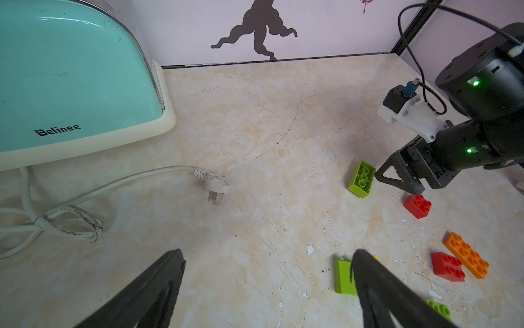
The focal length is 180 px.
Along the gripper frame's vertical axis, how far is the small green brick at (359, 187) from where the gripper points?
107 millimeters down
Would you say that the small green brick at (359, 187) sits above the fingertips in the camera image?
yes
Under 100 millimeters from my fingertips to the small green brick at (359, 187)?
no
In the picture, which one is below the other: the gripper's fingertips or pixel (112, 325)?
pixel (112, 325)
